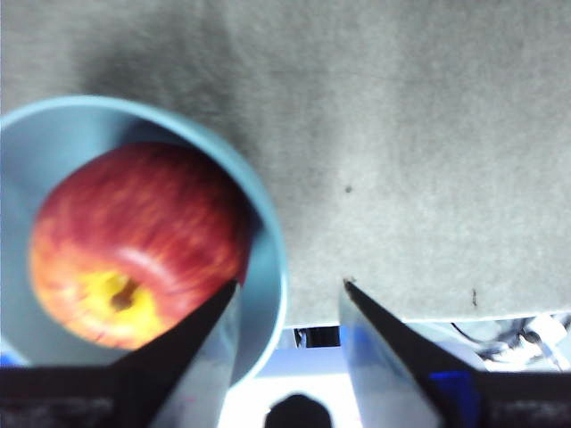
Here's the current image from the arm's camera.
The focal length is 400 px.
The camera sees the apple at x=135, y=251 at a depth of 11.7 centimeters.
Getting the TCP in line with the apple at x=135, y=251 takes 4.5 centimeters to the left and 2.0 centimeters up.
